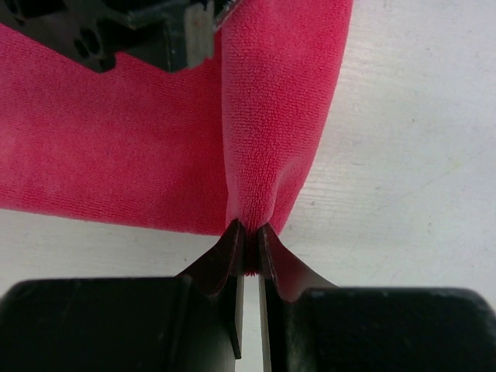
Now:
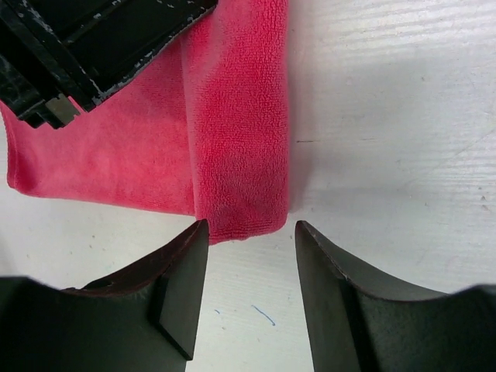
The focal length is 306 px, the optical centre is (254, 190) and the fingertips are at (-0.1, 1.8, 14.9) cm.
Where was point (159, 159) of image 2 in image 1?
[117, 150]
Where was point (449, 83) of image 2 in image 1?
[430, 128]
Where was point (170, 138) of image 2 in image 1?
[145, 125]
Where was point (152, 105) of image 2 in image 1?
[124, 76]
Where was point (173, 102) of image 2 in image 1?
[162, 80]
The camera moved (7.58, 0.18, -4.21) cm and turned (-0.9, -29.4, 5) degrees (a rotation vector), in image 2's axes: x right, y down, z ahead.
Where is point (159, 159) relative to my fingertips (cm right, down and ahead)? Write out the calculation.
In image 1: (117, 150)
Lens distortion: small
Without the rotation = (117, 150) rotated by (0.9, 29.4, -5) degrees = (279, 153)
Shift in x = 279 - 159 = 120 px
Pixels from centre = 279 - 254 = 25 px
Depth = (focal length * move right - pixels from centre * move ahead) / shift = (306 * 7.58 - 25 * (-4.21)) / 120 = (2319.48 - (-105.25)) / 120 = 2424.73 / 120 = 20.2 cm
Right of the camera = (x - centre x) * depth / focal length = (159 - 254) * 20.2 / 306 = -6.3 cm
Down from the camera = (y - centre y) * depth / focal length = (159 - 190) * 20.2 / 306 = -2.0 cm
From the fingertips = (right, down, depth) - fingertips = (-6.3, -2.0, 20.2) - (-0.1, 1.8, 14.9) = (-6.2, -3.8, 5.3) cm
Between the fingers? no
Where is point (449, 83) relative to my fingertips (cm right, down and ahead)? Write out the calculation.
In image 1: (430, 128)
Lens distortion: small
Without the rotation = (430, 128) rotated by (0.9, 29.4, -5) degrees = (757, 43)
Shift in x = 757 - 449 = 308 px
Pixels from centre = 757 - 254 = 503 px
Depth = (focal length * move right - pixels from centre * move ahead) / shift = (306 * 7.58 - 503 * (-4.21)) / 308 = (2319.48 - (-2117.63)) / 308 = 4437.11 / 308 = 14.4 cm
Right of the camera = (x - centre x) * depth / focal length = (449 - 254) * 14.4 / 306 = 9.2 cm
Down from the camera = (y - centre y) * depth / focal length = (83 - 190) * 14.4 / 306 = -5.0 cm
From the fingertips = (right, down, depth) - fingertips = (9.2, -5.0, 14.4) - (-0.1, 1.8, 14.9) = (9.3, -6.8, -0.5) cm
Between the fingers? no
